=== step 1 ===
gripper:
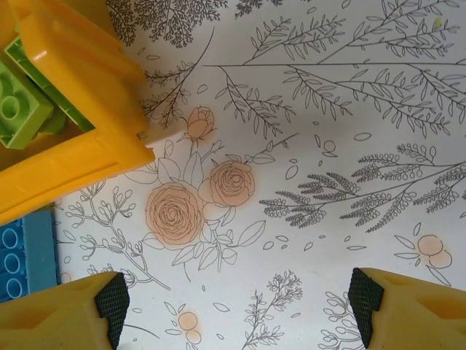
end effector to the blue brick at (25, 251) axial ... 3 in
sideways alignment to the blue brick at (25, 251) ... Left: 5 in
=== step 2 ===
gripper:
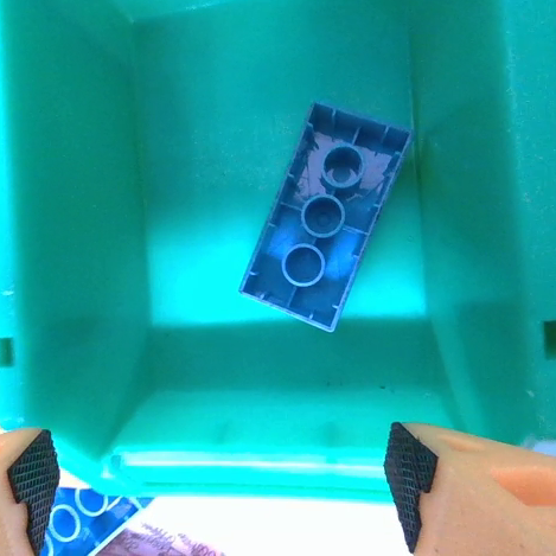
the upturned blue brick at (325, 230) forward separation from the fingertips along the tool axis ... 3 in
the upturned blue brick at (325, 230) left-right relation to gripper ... Right
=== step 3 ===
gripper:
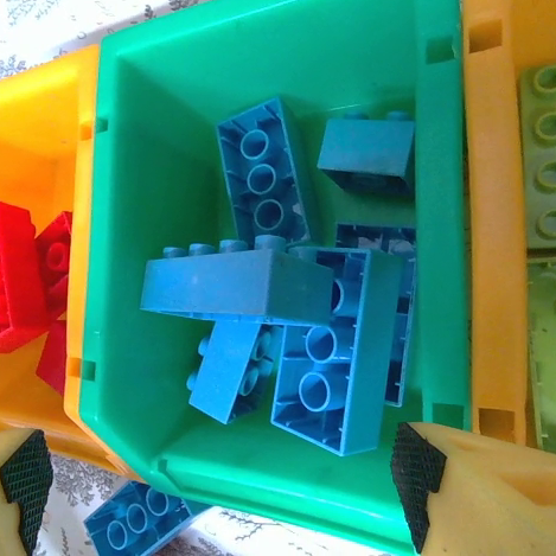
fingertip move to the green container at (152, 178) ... Left: 1 in, then up: 1 in, then forward: 4 in
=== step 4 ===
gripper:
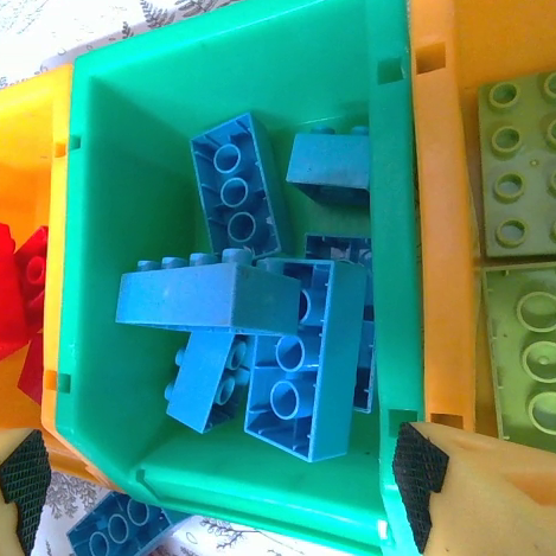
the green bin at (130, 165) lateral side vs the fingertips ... Left
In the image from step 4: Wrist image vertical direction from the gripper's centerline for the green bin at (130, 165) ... Up
